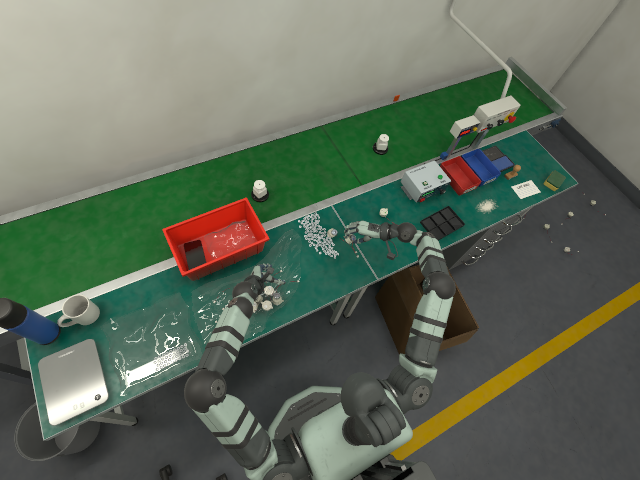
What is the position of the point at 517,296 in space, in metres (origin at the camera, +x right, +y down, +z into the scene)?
(1.247, 0.357, 2.359)

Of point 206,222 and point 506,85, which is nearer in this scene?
point 206,222

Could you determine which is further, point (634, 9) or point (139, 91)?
point (634, 9)

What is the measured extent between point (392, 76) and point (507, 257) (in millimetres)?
1403

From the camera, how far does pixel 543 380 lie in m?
2.12

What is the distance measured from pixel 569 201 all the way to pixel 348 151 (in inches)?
78.62

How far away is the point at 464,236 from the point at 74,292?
5.072 ft

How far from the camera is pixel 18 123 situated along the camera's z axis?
4.172 feet

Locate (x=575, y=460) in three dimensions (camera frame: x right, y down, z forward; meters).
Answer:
(1.326, 1.144, 1.938)

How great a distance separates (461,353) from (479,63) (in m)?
1.75

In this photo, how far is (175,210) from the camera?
1536 millimetres

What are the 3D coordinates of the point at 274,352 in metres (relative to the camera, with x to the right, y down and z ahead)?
(-0.248, 0.612, 2.033)

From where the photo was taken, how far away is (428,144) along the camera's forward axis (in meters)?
1.87

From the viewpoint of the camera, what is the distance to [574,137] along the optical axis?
10.030 feet

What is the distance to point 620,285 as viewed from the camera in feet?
8.14

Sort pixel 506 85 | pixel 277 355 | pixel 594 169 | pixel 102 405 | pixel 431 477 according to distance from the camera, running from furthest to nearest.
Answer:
pixel 594 169 > pixel 277 355 > pixel 506 85 > pixel 102 405 > pixel 431 477

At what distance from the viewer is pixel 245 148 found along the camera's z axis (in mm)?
1727

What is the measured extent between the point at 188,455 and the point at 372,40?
212.4 cm

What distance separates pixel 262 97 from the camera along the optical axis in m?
1.69

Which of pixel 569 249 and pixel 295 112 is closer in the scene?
pixel 295 112

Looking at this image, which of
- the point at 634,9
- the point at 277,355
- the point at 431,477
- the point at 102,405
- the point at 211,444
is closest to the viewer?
the point at 431,477

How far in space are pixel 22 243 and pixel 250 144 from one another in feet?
3.20

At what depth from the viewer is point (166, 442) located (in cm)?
178.0
